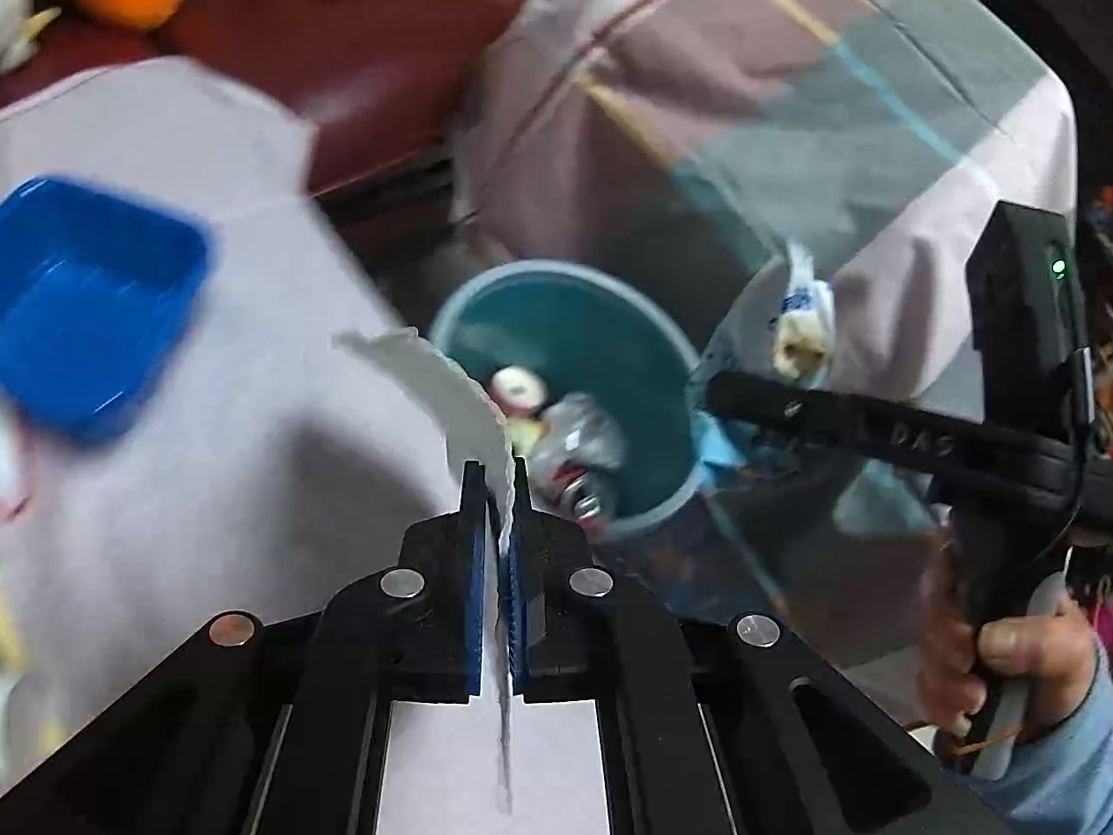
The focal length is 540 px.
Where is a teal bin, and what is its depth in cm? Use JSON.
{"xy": [574, 325], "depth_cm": 50.4}
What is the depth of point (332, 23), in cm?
63.0
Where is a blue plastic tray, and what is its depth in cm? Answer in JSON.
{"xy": [70, 298], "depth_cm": 24.0}
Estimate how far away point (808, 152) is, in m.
0.378
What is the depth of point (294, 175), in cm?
50.3
